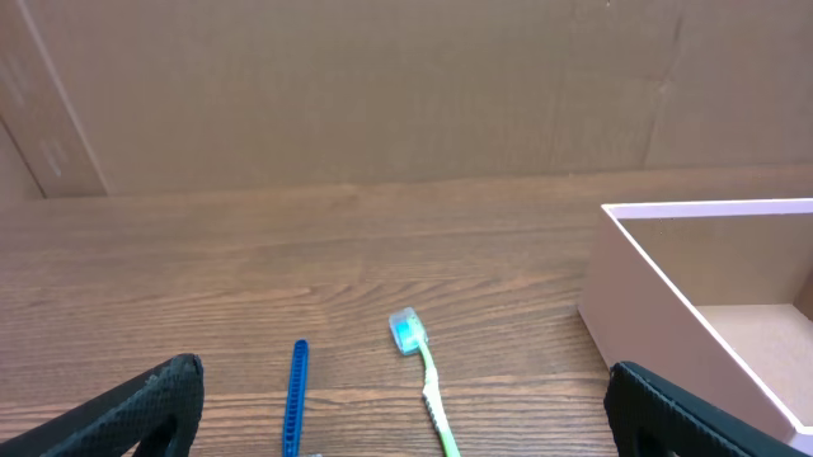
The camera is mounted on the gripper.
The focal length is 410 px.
Query: Camera's view: is rightward or leftward the way to push the blue razor at (x=296, y=394) so it ends up touching the green toothbrush at (x=432, y=394)?
Result: Rightward.
Query: If this photo were mirrored horizontally, would the green toothbrush at (x=432, y=394) appear to the left or right of the blue razor at (x=296, y=394)?
Result: Left.
